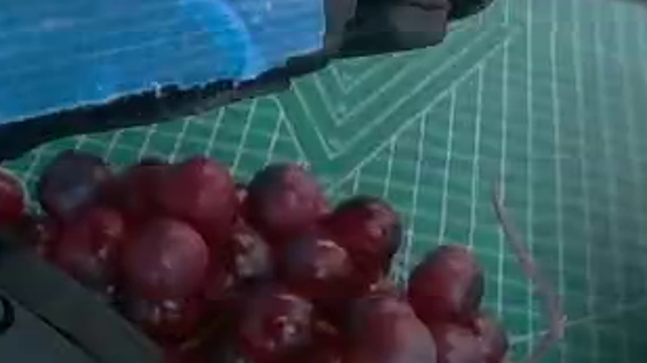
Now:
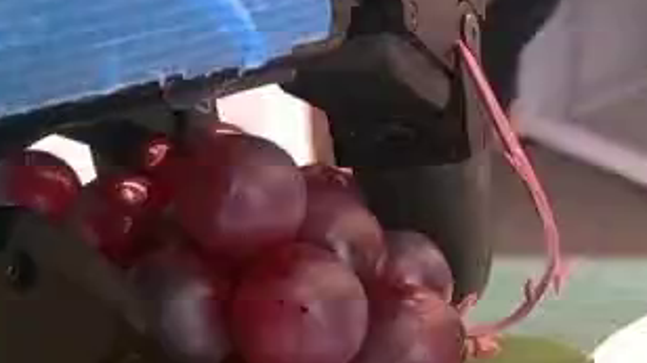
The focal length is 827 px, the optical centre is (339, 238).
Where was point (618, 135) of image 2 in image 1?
out of view
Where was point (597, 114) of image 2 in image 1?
out of view
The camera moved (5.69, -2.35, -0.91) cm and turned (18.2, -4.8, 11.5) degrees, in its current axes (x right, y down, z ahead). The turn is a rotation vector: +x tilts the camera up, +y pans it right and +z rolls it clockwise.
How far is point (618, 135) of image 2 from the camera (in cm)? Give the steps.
Same point in image 1: out of view, so can't triangulate
Depth ≈ 206.6 cm
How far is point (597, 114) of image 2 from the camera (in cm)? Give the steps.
Same point in image 1: out of view, so can't triangulate
Depth ≈ 209.4 cm
